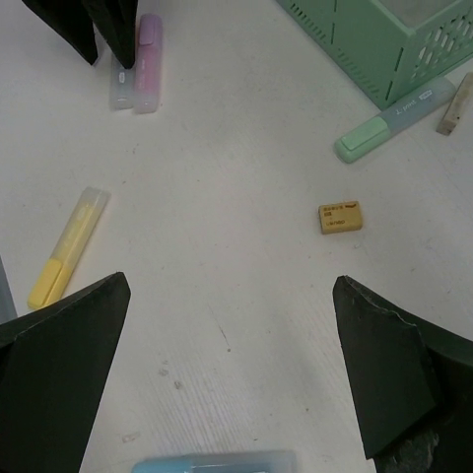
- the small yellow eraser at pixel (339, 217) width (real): 0.033 m
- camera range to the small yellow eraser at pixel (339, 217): 0.313 m
